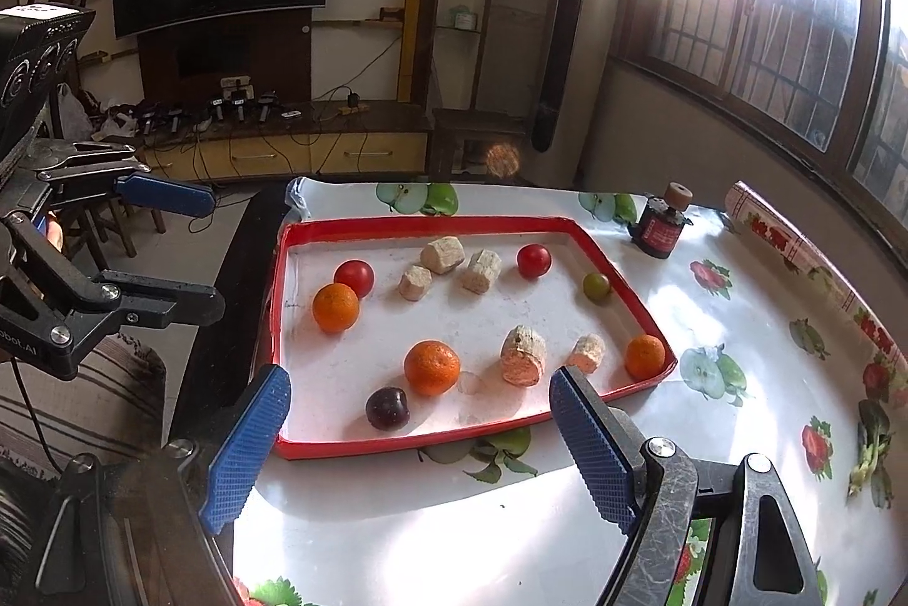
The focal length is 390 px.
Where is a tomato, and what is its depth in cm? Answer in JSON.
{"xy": [353, 272], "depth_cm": 29.4}
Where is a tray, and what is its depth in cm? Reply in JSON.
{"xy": [332, 371], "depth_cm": 25.5}
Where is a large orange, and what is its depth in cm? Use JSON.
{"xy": [645, 352], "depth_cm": 26.1}
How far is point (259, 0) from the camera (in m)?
1.492
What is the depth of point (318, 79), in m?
1.947
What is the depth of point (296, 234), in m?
0.330
